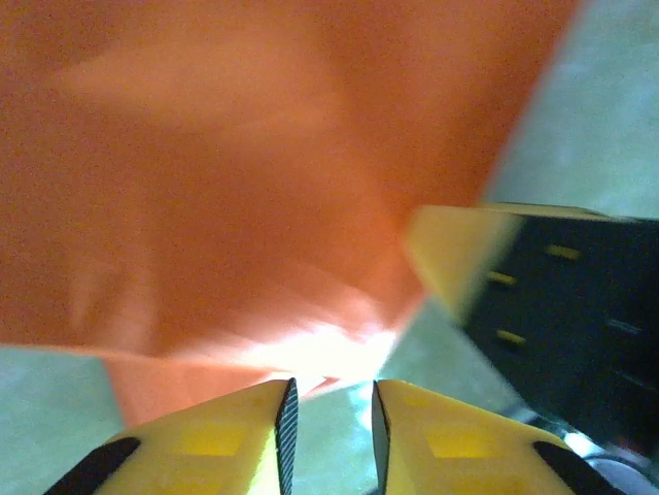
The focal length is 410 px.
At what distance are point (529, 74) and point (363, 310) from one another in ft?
0.431

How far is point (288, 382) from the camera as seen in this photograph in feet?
0.282

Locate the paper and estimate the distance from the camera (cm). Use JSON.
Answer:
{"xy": [236, 175], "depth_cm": 12.8}

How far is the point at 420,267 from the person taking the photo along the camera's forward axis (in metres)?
0.134

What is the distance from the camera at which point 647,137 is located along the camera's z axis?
0.272 m

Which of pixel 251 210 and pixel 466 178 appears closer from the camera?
pixel 251 210

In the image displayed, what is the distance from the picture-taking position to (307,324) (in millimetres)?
167

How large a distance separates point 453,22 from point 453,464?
0.148 metres

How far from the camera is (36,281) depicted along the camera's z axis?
0.356 ft

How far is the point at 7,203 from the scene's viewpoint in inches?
3.90

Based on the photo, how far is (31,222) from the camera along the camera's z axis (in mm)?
103

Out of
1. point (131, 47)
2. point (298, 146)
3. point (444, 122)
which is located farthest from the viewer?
point (444, 122)

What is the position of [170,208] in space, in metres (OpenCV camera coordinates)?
(-0.047, -0.011, 0.120)

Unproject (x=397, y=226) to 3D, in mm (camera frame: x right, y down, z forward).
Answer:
(29, -9, 175)

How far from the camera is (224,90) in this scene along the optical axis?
116 mm

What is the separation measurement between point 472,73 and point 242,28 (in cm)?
9.8

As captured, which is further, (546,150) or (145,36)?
(546,150)

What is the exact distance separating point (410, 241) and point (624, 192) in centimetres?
23.8
